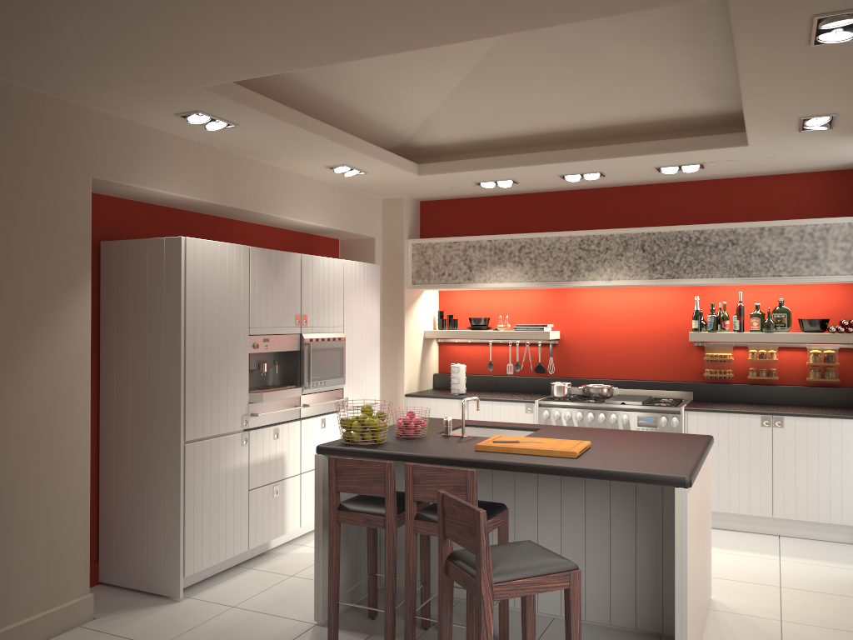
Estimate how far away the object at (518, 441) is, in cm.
415.2
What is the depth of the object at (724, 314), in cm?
674.9
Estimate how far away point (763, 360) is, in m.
6.635
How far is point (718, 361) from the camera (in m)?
6.795
